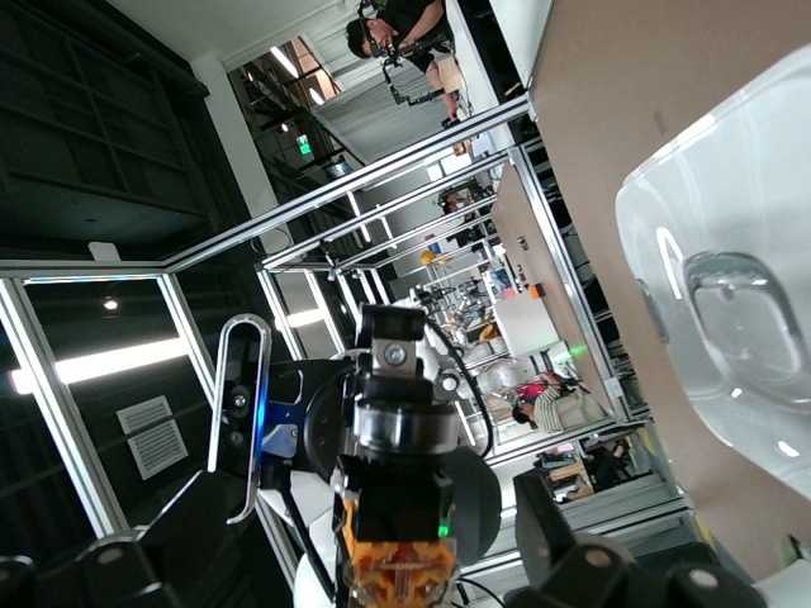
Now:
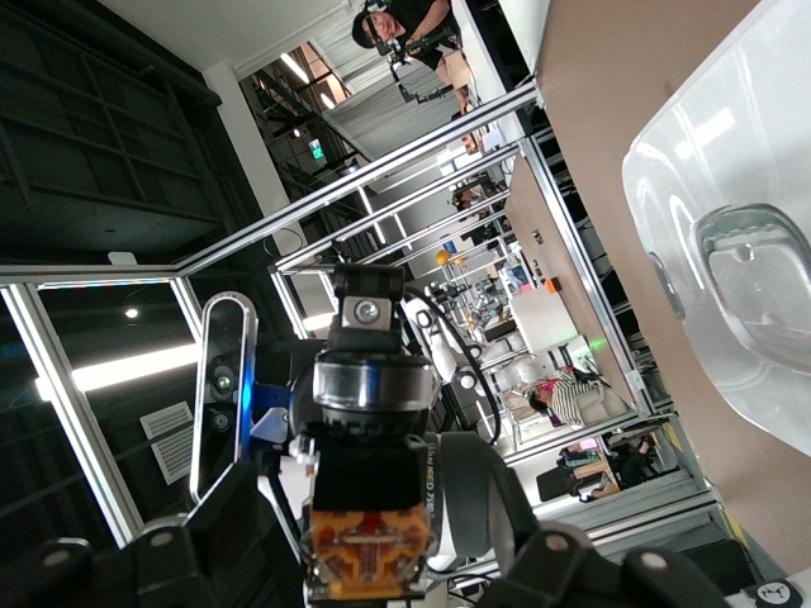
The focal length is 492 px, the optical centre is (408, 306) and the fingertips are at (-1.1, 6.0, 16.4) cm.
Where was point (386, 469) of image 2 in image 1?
[418, 505]
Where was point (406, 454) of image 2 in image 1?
[436, 491]
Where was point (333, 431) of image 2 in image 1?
[370, 468]
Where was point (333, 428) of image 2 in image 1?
[371, 466]
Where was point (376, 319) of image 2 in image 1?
[404, 362]
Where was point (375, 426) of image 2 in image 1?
[410, 467]
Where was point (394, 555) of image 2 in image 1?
[423, 580]
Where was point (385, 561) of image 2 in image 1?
[416, 586]
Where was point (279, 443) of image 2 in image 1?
[288, 459]
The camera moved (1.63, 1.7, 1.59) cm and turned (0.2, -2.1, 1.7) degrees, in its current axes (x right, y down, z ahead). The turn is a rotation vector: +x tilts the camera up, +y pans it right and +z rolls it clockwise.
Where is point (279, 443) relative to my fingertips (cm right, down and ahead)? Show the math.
In image 1: (288, 459)
Lens distortion: small
With the camera's turn undone = (288, 459) rotated by (-0.2, 2.1, -1.7) degrees = (311, 463)
Parallax in x = 311 - 279 = 32 px
Pixels from centre = 311 - 408 = -97 px
Depth = (focal length * move right - pixels from centre * move ahead) / parallax = (492 * 1.63 - (-97) * 1.59) / 32 = (801.96 - (-154.23)) / 32 = 956.19 / 32 = 29.9 cm
Right of the camera = (x - centre x) * depth / focal length = (279 - 408) * 29.9 / 492 = -7.8 cm
Down from the camera = (y - centre y) * depth / focal length = (443 - 306) * 29.9 / 492 = 8.3 cm
From the fingertips = (right, down, depth) - fingertips = (-7.8, 8.3, 29.9) - (-1.1, 6.0, 16.4) = (-6.7, 2.3, 13.5) cm
If I closed now, would that point be between the fingertips? no
